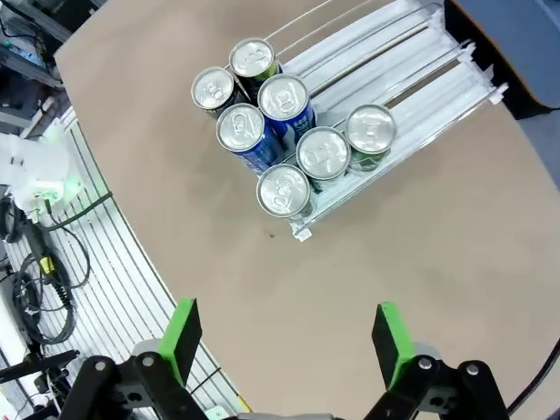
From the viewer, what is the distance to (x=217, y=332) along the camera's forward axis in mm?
468

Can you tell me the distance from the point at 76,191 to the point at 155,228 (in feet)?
1.140

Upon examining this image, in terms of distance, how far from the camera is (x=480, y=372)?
0.084 metres

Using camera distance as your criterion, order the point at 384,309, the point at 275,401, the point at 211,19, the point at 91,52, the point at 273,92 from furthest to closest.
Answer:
the point at 91,52 > the point at 211,19 > the point at 275,401 > the point at 273,92 > the point at 384,309

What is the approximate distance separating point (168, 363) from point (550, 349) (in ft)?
1.902

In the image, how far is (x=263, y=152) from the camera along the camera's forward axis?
34.8 cm

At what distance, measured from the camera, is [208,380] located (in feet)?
1.964

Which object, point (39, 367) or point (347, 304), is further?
point (39, 367)

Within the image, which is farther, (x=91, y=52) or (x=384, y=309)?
(x=91, y=52)

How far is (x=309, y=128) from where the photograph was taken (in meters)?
0.379

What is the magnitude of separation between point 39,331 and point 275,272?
2.408ft

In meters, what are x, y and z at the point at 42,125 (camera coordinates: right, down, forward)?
(-1.473, -0.529, 1.610)

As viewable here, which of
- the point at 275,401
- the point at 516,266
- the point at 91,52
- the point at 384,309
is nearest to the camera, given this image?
the point at 384,309

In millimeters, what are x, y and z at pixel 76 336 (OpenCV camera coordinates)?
(-511, 315, 669)

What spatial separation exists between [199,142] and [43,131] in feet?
5.838

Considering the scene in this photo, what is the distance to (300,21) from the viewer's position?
0.466m

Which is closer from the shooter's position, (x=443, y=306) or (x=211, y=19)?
(x=443, y=306)

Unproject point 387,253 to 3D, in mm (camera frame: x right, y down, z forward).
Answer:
(147, 59, 429)

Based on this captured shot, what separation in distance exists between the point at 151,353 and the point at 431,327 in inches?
16.66

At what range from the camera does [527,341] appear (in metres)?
0.379

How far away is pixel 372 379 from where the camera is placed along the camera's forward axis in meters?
0.423

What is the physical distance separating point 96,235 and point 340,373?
0.581 metres

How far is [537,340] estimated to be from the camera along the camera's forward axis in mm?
375
